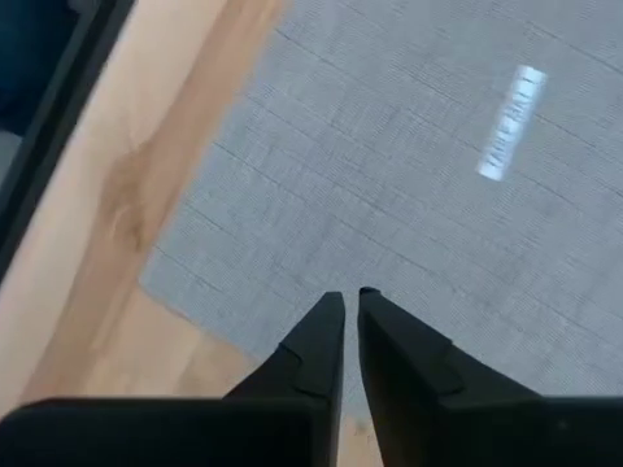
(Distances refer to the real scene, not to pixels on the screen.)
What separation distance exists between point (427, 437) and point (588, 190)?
0.532ft

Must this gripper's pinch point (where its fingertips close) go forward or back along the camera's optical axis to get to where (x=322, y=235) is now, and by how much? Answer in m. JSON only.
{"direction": "forward", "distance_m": 0.078}

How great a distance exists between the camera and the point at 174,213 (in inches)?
7.53

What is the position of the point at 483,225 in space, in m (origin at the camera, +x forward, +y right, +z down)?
(0.182, 0.074, -0.004)

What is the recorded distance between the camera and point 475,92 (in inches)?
7.01

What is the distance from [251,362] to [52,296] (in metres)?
0.101

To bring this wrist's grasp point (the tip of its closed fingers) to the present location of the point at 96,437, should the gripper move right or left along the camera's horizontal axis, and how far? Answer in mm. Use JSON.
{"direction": "left", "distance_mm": 27}

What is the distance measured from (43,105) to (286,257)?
13.3 centimetres

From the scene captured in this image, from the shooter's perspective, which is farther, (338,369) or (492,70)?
(492,70)

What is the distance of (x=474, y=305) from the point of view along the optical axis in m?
0.185

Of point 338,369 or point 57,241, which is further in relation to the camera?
point 57,241

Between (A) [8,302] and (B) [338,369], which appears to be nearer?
(B) [338,369]

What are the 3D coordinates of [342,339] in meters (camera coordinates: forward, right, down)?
(0.081, 0.006, 0.020)

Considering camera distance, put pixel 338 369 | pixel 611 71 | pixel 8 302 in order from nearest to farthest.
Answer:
pixel 338 369
pixel 611 71
pixel 8 302

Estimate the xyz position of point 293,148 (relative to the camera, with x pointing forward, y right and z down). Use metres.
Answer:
(0.185, -0.008, -0.037)

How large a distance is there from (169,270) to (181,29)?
10.8 cm

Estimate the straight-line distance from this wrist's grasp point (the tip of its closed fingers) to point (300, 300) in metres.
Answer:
0.083

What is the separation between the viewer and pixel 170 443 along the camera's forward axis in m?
0.034

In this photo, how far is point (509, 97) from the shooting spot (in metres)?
0.177

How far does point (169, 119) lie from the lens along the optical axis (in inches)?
7.40

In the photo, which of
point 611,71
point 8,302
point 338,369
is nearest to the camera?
point 338,369

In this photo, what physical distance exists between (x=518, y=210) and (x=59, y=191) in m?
0.209

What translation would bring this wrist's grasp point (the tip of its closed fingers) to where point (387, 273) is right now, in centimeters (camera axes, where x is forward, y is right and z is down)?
(7.8, 2.4, -0.1)

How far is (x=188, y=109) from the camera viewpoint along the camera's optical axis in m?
0.187

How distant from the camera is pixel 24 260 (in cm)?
19.9

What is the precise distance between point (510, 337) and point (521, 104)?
10.1 cm

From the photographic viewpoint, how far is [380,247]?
18.6 centimetres
